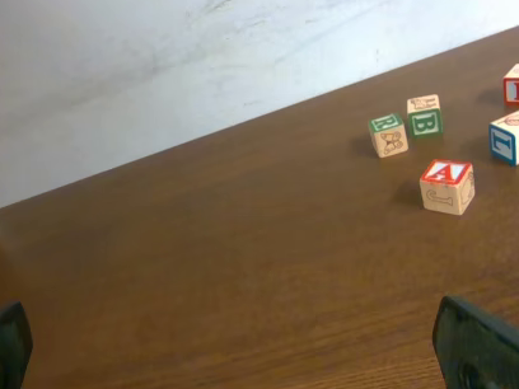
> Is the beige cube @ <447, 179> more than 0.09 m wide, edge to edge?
no
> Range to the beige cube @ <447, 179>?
0.313 m
